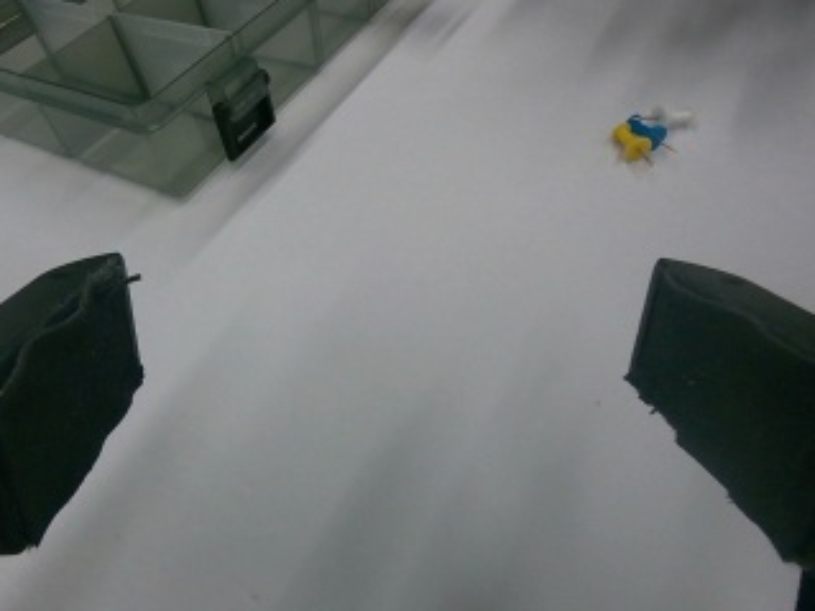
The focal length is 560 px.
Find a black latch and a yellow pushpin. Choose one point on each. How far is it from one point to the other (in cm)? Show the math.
Black latch: pixel (243, 118), depth ~ 20.7 cm
Yellow pushpin: pixel (637, 144), depth ~ 19.3 cm
Gap across the image ~ 14.1 cm
Depth gap = 20.7 - 19.3 = 1.4 cm
Distance = sqrt(gap across the image**2 + depth gap**2) = sqrt(14.1**2 + 1.4**2) = 14.2 cm
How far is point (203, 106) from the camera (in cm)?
19.4
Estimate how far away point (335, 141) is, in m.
0.222
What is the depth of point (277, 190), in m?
0.209
